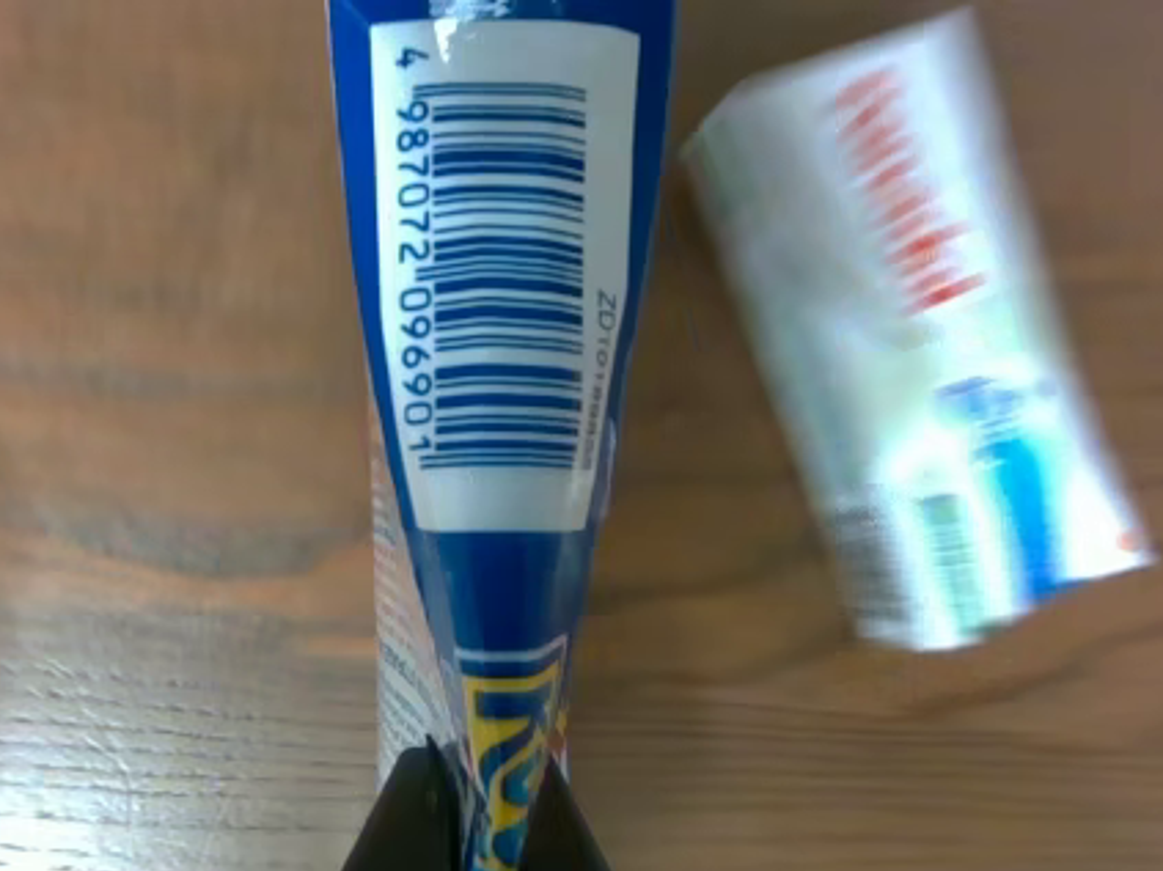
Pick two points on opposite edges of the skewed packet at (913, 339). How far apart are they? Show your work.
Physical size ≈ 12.0 cm
Edge pixels: (819, 59), (1008, 622)
Size in the image = √((1008 − 819)² + (622 − 59)²) = 594 px
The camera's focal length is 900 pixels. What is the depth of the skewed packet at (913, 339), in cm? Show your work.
Distance from the camera = focal length × physical size / size in the image = 900 × 12.0 / 594 = 18.2 cm
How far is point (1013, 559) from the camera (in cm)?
18.0
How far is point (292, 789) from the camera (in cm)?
18.9
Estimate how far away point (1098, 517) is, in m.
0.183
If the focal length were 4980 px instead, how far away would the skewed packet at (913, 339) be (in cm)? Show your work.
Distance from the camera = focal length × physical size / size in the image = 4980 × 12.0 / 594 = 100.6 cm
